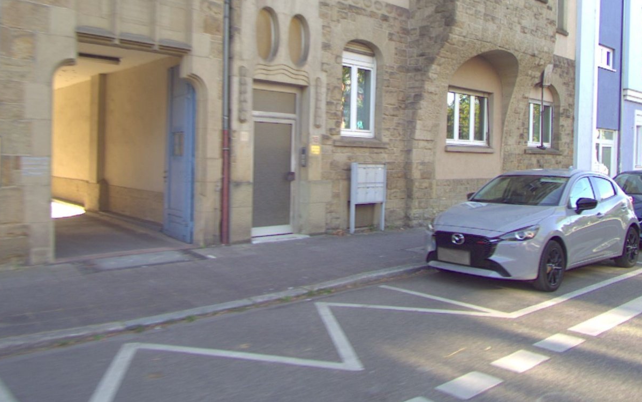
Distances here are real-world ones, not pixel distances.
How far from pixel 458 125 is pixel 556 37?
3348 millimetres

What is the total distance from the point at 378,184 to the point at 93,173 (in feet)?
21.8

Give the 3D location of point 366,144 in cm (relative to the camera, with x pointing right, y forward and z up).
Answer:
(91, 1077, 109)

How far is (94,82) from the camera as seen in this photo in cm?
1205

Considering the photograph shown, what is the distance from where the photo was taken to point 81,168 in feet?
44.1

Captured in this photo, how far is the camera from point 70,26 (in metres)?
6.79

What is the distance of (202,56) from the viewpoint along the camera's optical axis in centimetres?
815

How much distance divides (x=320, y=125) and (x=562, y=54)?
33.4 feet

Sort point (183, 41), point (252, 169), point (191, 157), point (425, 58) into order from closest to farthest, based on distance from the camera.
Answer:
point (183, 41), point (191, 157), point (252, 169), point (425, 58)

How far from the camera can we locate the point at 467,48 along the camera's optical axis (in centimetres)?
1140

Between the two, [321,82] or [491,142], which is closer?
[321,82]

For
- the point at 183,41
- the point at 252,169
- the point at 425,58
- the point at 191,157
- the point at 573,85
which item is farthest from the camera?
the point at 573,85

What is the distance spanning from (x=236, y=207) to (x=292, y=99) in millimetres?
2431

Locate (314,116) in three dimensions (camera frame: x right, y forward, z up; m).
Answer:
(-0.12, 9.82, 1.52)

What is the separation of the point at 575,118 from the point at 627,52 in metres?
4.29

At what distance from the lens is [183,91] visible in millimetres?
8783

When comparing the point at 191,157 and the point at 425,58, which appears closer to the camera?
the point at 191,157

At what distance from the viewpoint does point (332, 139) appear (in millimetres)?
10120

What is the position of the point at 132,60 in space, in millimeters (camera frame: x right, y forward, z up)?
(-3771, 10294, 2699)

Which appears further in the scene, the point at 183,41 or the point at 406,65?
the point at 406,65

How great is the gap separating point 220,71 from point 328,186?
304 cm

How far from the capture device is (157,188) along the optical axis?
1016 cm

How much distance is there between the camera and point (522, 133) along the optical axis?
579 inches
